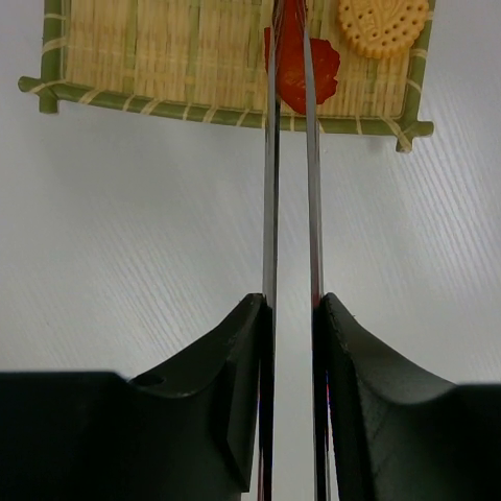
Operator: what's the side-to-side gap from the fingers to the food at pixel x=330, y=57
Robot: 0.8 inches right
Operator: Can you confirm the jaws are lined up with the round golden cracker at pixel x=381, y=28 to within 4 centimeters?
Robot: no
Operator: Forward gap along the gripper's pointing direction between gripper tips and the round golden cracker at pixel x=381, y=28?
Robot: 5.9 inches
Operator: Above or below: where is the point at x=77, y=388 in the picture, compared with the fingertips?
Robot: below
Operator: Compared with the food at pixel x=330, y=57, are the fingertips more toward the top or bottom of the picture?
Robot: bottom
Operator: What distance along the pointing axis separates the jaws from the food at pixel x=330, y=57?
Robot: 5.5 inches
